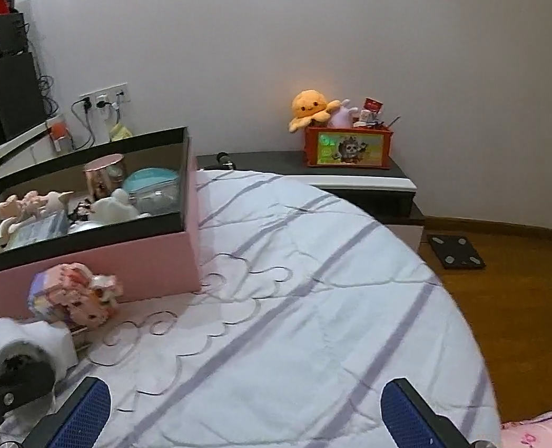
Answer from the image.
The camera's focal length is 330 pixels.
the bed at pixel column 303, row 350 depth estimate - 16 cm.
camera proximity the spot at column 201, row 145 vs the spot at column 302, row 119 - The spot at column 302, row 119.
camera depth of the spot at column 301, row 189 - 33 cm.
